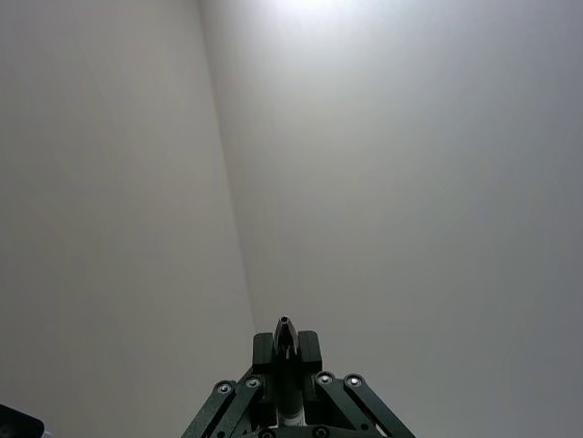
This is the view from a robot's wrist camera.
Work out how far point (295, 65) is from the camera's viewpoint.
30.4 inches
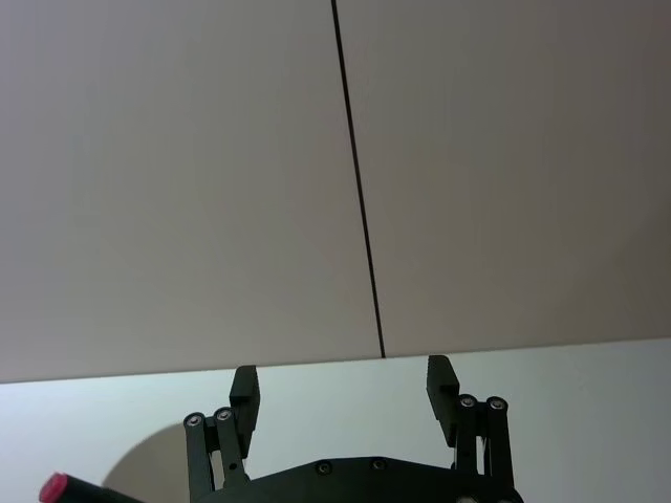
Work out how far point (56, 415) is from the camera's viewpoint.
19.0 inches
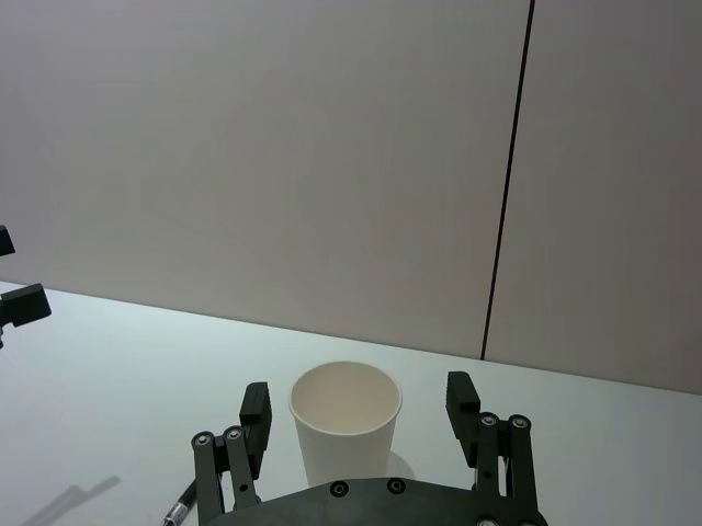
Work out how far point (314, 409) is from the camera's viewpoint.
14.7 inches
